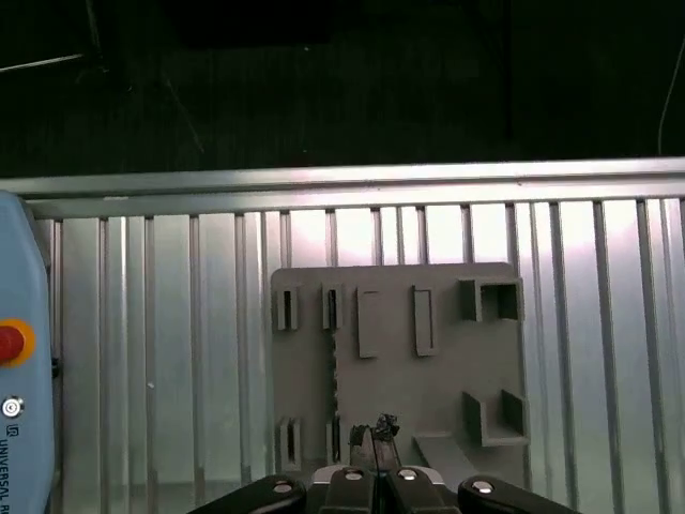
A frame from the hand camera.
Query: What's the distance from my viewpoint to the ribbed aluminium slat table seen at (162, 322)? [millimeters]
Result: 364 millimeters.
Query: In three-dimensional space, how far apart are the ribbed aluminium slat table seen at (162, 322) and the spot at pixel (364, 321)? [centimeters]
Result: 17.4 centimeters.
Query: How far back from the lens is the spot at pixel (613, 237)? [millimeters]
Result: 374 millimeters.
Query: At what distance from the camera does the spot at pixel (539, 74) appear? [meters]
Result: 1.234 meters.
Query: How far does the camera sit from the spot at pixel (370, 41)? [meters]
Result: 1.225 meters.
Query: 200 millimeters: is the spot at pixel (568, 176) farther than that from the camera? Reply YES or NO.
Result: YES.
